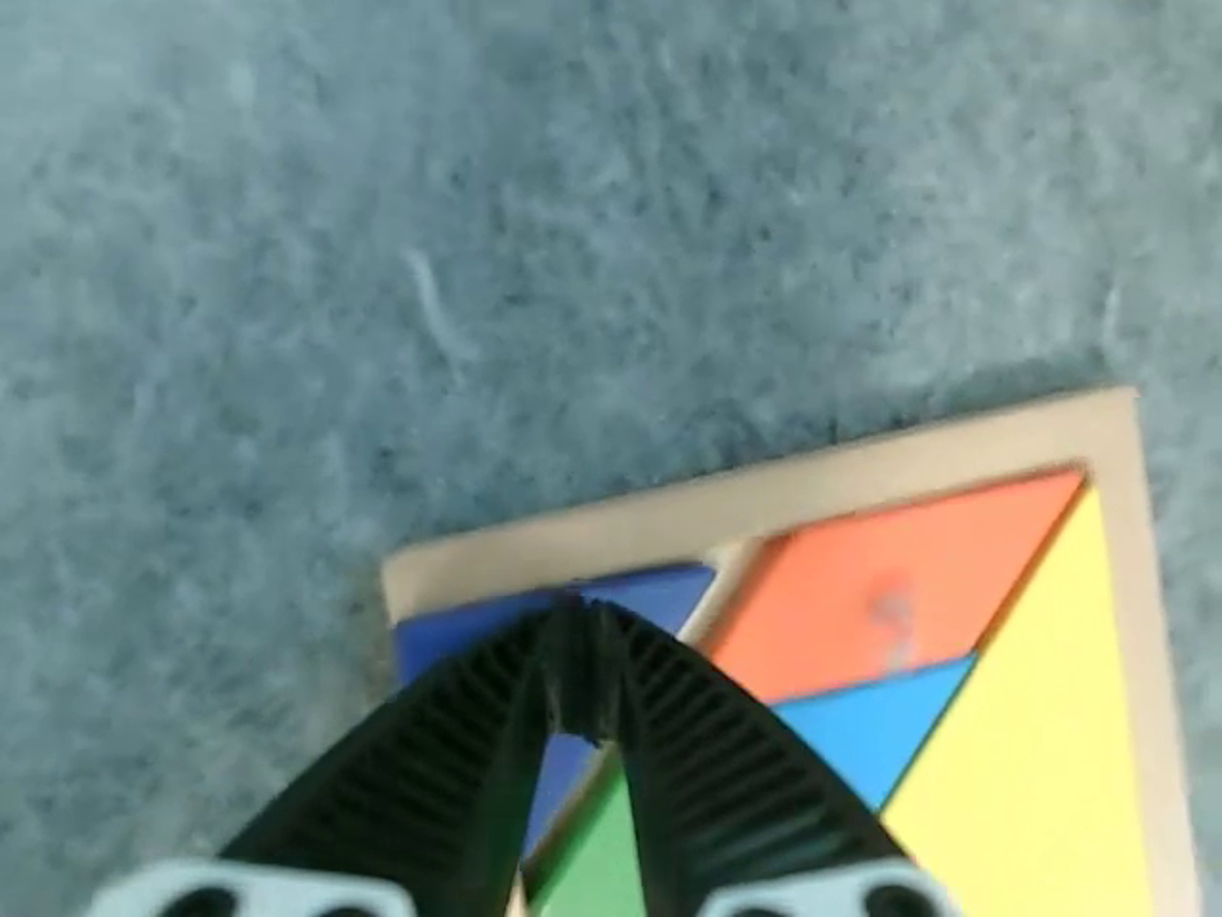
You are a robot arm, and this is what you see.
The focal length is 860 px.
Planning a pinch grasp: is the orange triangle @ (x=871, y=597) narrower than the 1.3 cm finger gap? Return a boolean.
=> False
